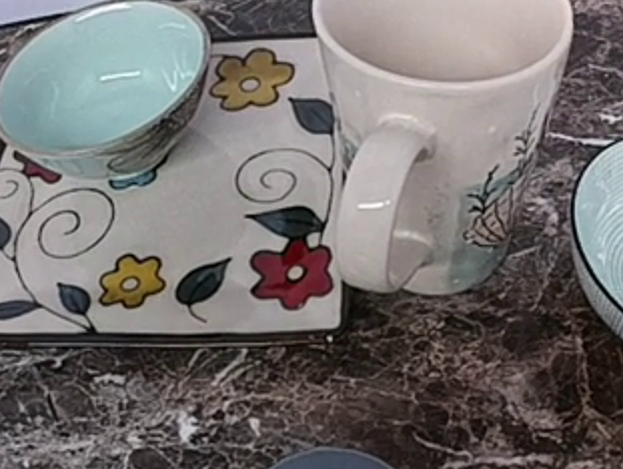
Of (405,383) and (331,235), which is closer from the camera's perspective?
(405,383)

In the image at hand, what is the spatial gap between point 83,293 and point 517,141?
21.6 cm

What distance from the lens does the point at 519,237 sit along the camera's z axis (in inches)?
13.16

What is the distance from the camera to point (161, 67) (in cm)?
36.2

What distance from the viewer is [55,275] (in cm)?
33.6

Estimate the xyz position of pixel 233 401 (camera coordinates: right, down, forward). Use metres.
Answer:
(-0.035, 0.074, 0.298)

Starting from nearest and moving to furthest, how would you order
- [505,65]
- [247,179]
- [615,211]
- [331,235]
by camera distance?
1. [505,65]
2. [615,211]
3. [331,235]
4. [247,179]

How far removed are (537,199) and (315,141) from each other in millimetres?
122

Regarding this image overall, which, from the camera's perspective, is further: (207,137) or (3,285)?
(207,137)

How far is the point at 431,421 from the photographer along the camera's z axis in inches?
11.17

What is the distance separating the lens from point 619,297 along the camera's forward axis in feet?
0.943

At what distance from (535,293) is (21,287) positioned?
25.8 centimetres

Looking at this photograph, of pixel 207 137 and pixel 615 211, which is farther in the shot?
pixel 207 137

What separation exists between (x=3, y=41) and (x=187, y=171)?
0.243 metres

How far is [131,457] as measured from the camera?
286mm

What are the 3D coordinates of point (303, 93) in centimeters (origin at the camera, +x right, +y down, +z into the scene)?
(-0.4, -8.2, 39.3)

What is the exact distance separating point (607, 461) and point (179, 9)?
1.008ft

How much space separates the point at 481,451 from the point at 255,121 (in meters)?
0.218

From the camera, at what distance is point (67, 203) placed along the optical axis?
1.197 feet

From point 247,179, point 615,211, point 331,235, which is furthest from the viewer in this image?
point 247,179

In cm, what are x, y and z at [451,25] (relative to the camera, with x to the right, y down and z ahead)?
(5.8, -8.6, 27.0)

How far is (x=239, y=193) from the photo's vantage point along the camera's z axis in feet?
1.168

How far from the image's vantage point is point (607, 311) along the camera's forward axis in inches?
10.06
